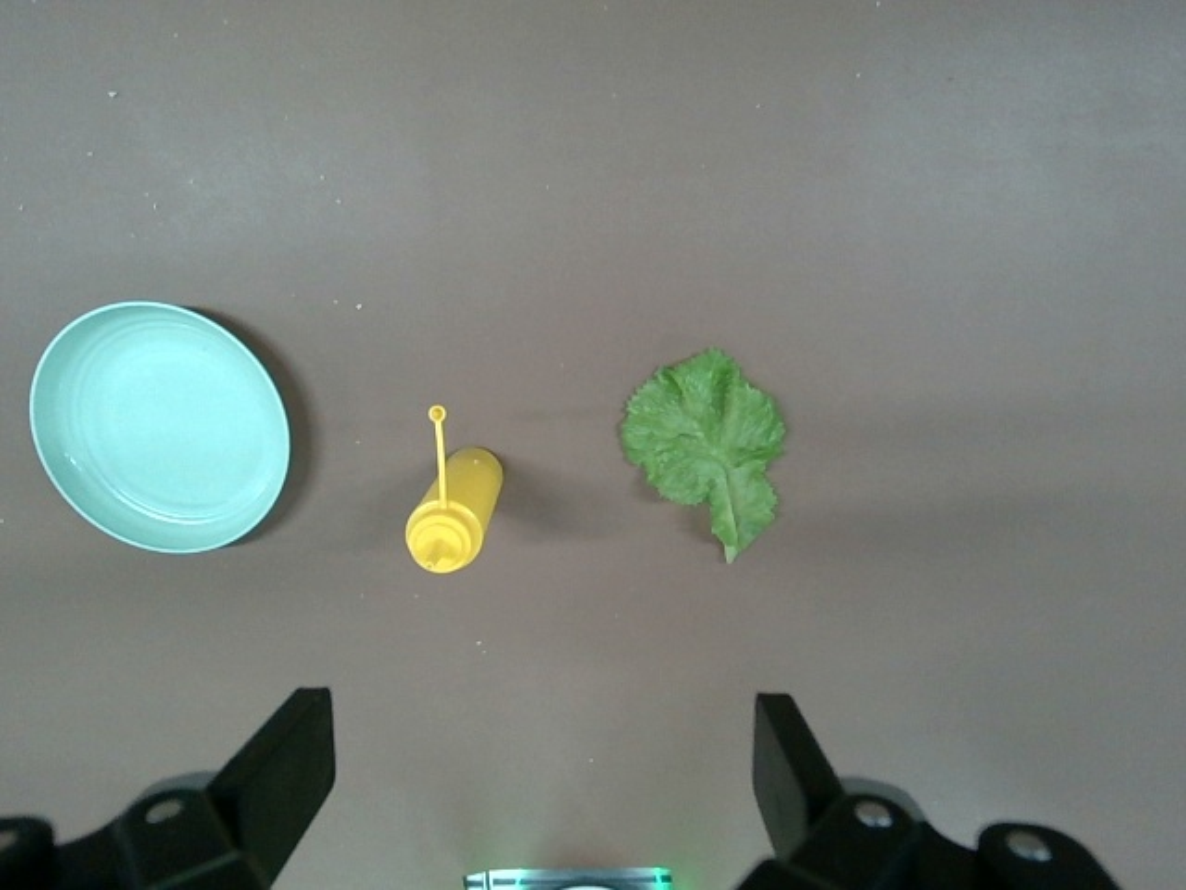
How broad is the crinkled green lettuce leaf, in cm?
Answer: approx. 14.3 cm
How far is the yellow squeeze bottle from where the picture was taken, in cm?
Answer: approx. 44.2 cm
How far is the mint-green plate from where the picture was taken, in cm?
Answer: approx. 56.7 cm
